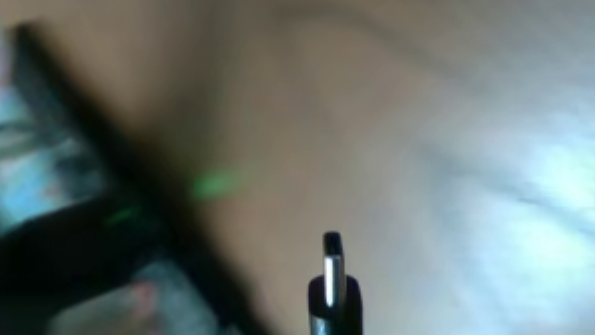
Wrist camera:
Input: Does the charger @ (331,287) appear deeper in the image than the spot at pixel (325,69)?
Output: No
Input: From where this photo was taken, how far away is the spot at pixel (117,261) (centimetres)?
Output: Somewhere near 40.1 centimetres.
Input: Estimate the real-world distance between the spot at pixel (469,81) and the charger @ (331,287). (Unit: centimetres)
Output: Around 18.6 centimetres, point to point.
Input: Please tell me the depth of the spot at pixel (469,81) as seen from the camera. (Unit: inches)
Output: Roughly 10.0 inches from the viewpoint.
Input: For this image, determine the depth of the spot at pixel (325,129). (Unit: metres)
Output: 0.318 metres.
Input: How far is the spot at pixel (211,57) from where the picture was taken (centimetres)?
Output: It's roughly 37.1 centimetres from the lens.
